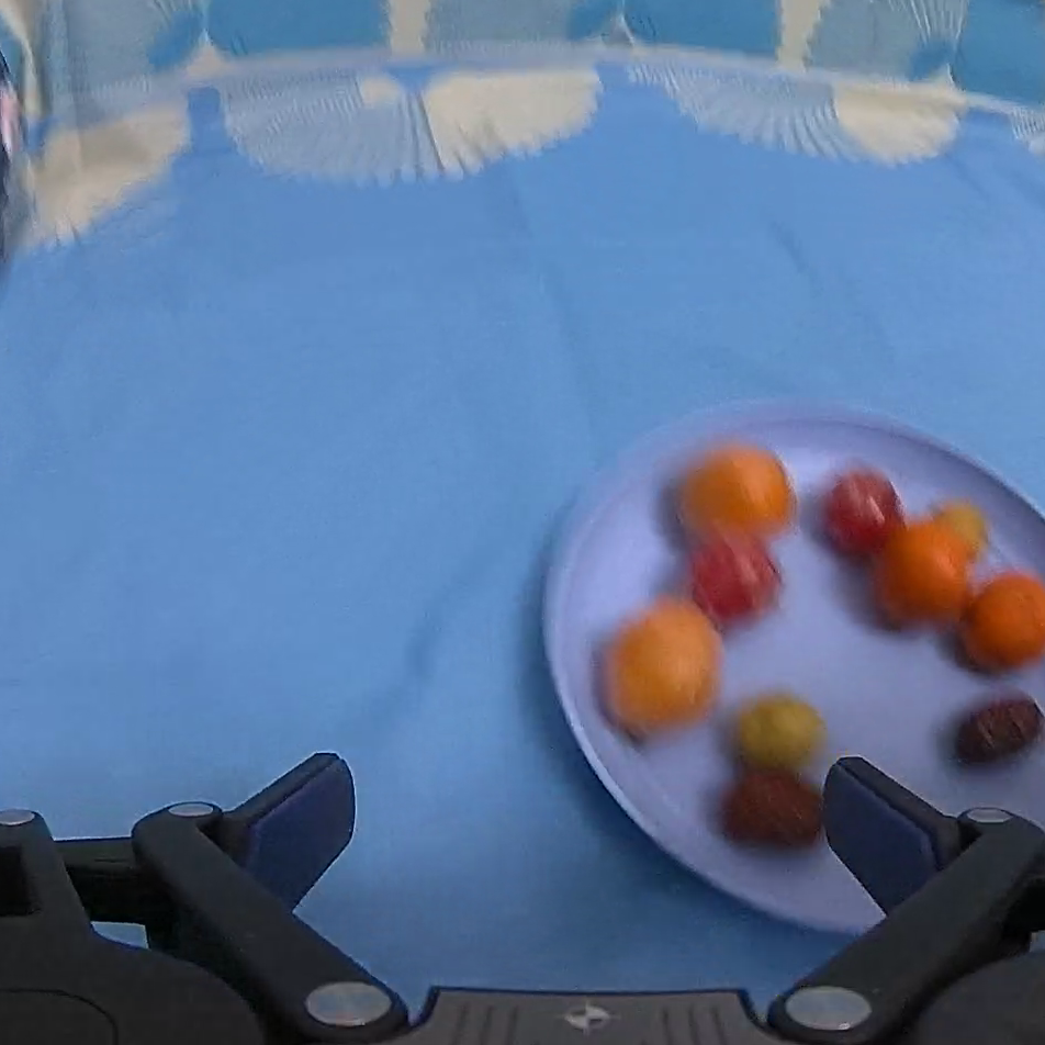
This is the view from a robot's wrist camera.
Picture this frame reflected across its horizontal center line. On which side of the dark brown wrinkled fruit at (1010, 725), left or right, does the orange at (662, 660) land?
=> left
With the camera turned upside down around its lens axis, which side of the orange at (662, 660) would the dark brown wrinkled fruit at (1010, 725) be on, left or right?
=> left
